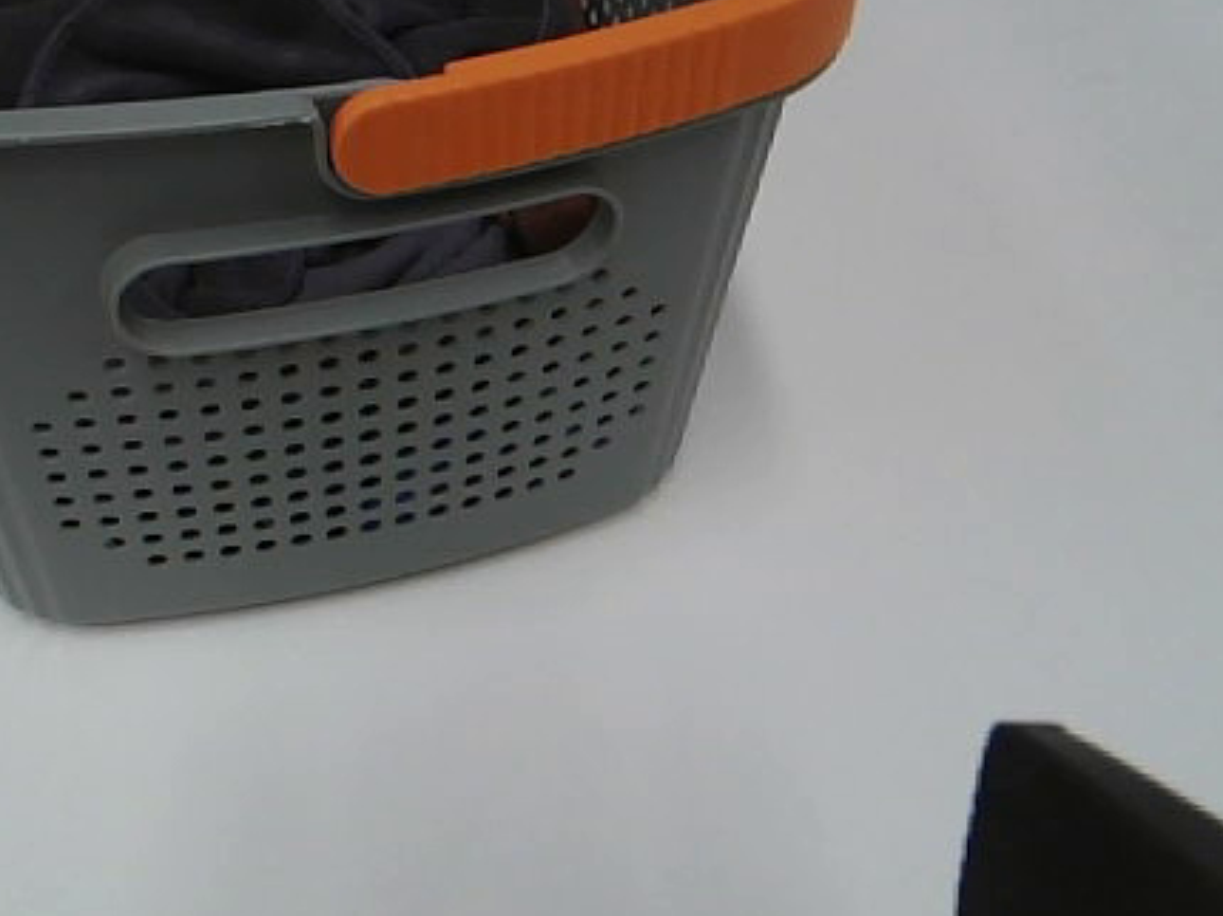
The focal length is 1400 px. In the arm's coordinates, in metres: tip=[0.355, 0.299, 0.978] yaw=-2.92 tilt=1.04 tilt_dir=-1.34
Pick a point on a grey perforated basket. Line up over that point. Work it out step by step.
Grey perforated basket: at (339, 411)
Spot straight below the gripper: below the image
Error right in the image ≈ -0.019 m
Error up in the image ≈ 0.185 m
Image right, in the arm's axes = (cos(yaw), sin(yaw)) = (cos(-2.92), sin(-2.92)) = (-0.976, -0.220)
Image up, in the arm's axes = (-sin(yaw), cos(yaw)) = (0.220, -0.976)
Move = error right × image right + error up × image up = -0.019 × (-0.976, -0.220) + 0.185 × (0.220, -0.976) = (0.059, -0.176) m
Target = tip + move = (0.355, 0.299) + (0.059, -0.176) = (0.414, 0.123) m
Length of the move = √(0.059² + (-0.176)²) = 0.186 m
Already lined up (within 0.02 m)? 0.186 ≥ 0.02, so no
